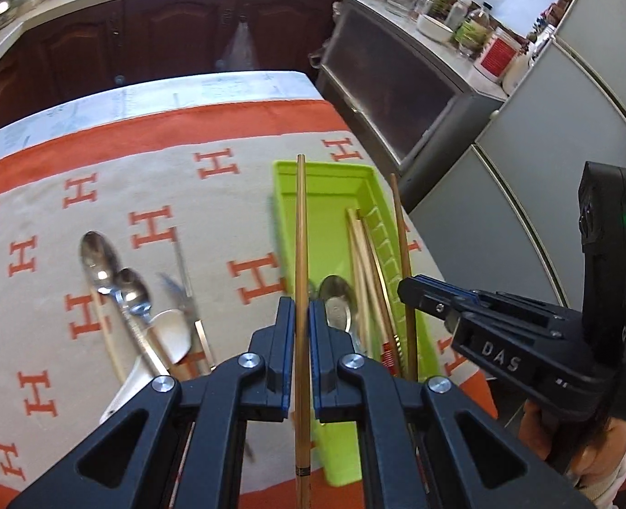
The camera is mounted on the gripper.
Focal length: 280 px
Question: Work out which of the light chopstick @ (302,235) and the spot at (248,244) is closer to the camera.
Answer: the light chopstick @ (302,235)

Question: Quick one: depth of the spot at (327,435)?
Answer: 8.5 in

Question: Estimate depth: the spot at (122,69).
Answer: 23.8 in

